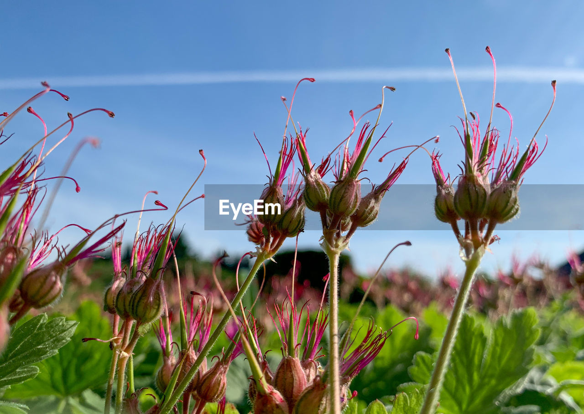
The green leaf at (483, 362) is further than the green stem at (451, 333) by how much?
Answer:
approx. 6.2 cm
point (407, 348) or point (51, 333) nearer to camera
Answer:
point (51, 333)
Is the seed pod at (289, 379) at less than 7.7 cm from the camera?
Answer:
no
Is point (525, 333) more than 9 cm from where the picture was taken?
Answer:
yes
